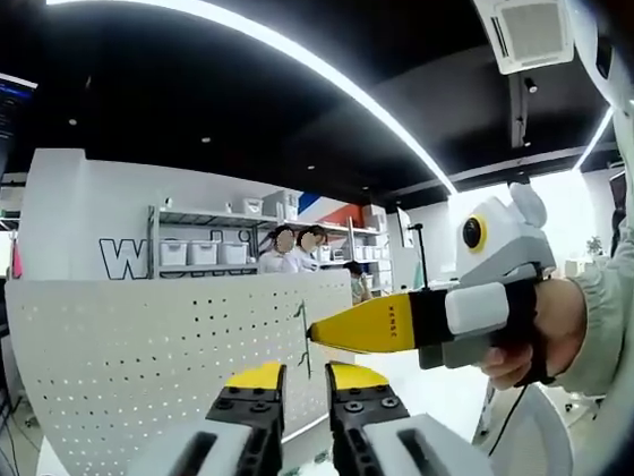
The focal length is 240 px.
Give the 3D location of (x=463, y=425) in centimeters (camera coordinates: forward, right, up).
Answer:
(31.6, 32.2, -38.7)

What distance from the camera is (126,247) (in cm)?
201.6

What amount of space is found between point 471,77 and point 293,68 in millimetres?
1954

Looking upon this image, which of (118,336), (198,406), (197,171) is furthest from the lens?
(197,171)

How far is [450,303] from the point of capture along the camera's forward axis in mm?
92

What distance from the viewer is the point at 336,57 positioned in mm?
1686

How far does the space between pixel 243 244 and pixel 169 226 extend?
0.95m

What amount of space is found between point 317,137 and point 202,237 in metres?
1.94

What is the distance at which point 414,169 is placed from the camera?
4.28 m

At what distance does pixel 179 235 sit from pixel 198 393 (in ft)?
8.84

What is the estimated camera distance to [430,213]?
5.64 meters

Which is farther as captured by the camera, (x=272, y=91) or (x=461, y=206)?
(x=461, y=206)

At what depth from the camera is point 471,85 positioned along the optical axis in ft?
6.34

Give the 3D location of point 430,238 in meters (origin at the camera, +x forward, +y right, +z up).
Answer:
(5.509, 2.839, 0.014)

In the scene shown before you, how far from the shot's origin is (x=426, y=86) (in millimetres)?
2055

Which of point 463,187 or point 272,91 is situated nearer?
point 272,91

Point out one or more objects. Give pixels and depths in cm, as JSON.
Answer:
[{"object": "perforated mounting plate", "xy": [140, 359], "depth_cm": 23.2}]

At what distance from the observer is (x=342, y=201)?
16.957 feet
